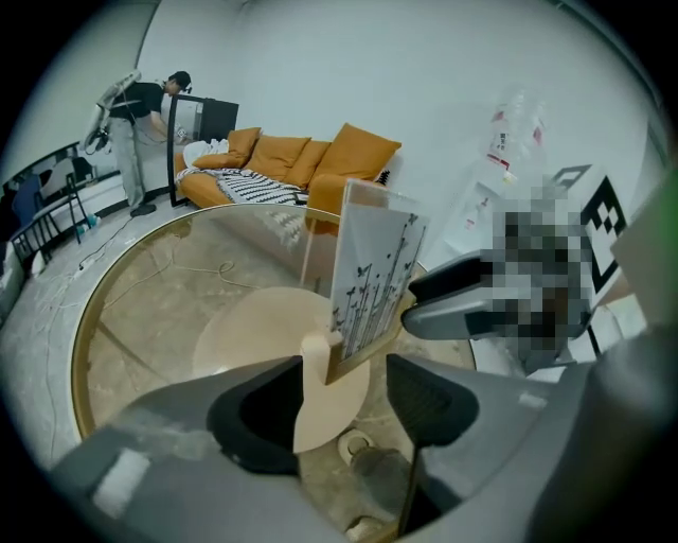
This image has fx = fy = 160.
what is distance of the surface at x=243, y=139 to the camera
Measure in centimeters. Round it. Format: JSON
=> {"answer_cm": 96}
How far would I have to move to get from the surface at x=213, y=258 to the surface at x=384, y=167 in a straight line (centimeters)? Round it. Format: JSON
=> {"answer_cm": 87}
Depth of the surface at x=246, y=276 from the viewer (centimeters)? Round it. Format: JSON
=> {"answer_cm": 41}
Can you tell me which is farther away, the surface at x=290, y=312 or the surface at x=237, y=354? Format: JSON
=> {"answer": "surface at x=290, y=312"}
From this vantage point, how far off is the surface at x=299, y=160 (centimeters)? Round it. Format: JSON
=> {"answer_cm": 82}
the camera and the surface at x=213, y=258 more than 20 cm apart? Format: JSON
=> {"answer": true}
